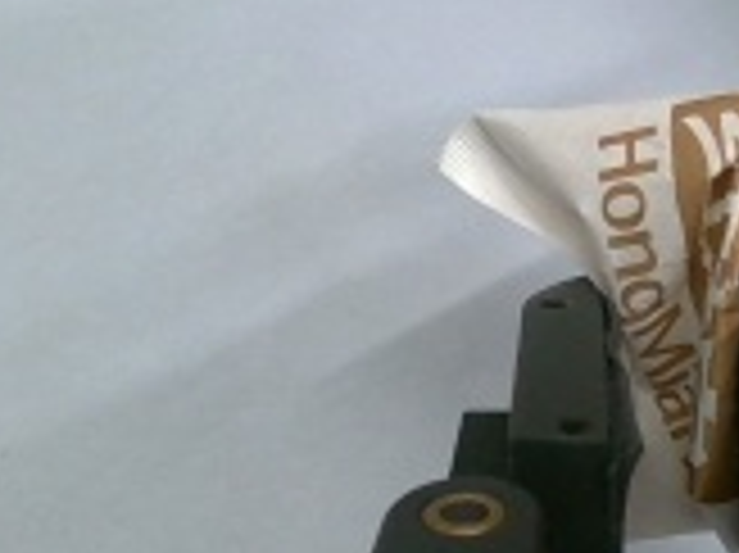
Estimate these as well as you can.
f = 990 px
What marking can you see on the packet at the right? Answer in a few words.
Brown lettering beginning "HongM"
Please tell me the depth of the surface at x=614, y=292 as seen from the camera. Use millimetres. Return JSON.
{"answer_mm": 91}
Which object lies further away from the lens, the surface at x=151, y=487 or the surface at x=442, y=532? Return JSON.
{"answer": "surface at x=151, y=487"}
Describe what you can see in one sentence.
A packet with a curled corner is up against the gripper at the right, in front of a plain, pale background with soft shadows.
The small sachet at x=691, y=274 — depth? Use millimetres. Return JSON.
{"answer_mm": 88}
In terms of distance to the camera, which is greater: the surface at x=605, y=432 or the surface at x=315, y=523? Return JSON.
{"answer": "surface at x=315, y=523"}
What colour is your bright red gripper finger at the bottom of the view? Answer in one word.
Black
